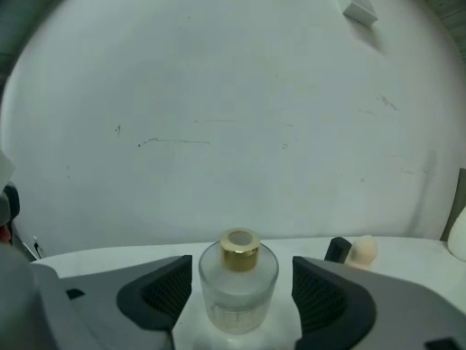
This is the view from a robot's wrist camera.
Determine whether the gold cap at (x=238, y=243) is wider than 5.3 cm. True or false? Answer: False.
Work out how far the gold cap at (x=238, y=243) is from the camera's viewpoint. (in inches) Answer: 3.6 in.
